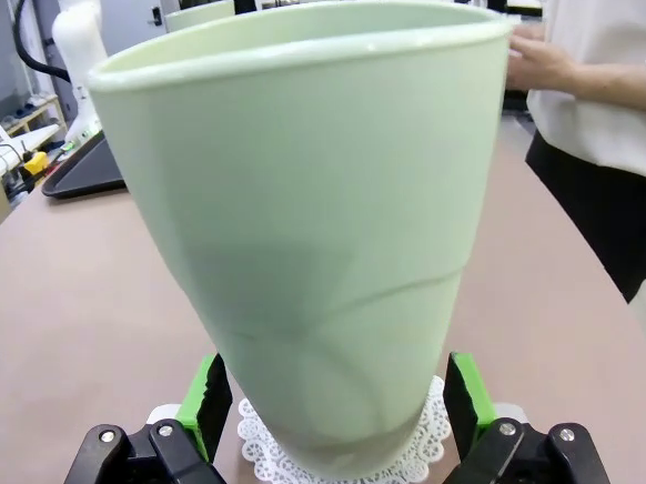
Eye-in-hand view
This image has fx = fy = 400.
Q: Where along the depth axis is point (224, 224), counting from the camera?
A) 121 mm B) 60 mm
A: B
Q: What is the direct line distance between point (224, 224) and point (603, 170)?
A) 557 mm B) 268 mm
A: A
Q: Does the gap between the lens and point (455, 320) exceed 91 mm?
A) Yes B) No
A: A
